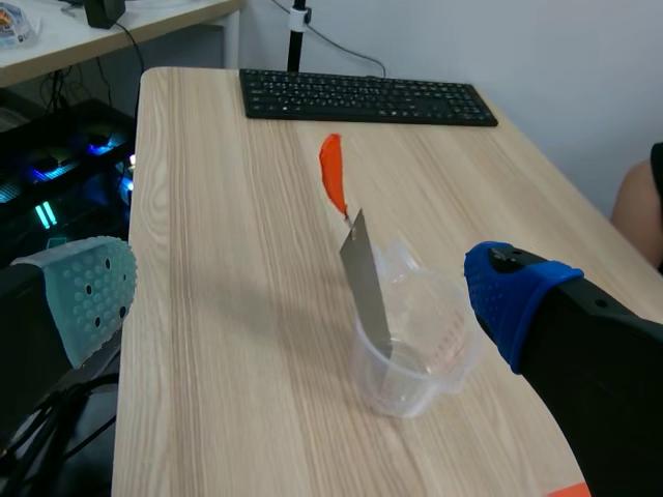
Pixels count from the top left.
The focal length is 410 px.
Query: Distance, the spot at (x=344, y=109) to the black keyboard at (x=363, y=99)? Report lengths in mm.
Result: 45
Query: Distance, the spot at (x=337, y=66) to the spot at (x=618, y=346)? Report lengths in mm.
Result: 914
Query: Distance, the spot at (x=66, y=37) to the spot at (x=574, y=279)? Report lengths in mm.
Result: 775
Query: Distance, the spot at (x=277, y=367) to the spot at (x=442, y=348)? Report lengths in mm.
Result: 135
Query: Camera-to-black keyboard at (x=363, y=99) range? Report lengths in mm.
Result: 628
